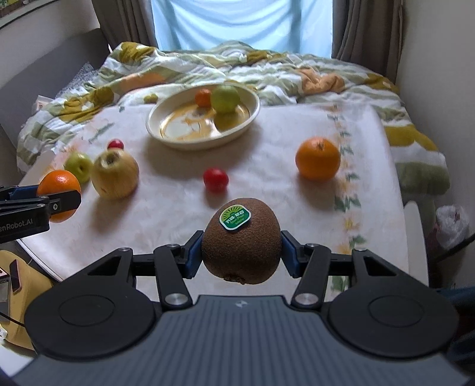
How about the kiwi at [245, 255], does it exceed 2 cm across? Answer yes or no.
yes
Can I get the width of the red cherry tomato at [215, 178] in cm? No need to be exact.
~3 cm
Now determine: the red cherry tomato at [215, 178] or the kiwi at [245, 255], which is farther from the camera?
the red cherry tomato
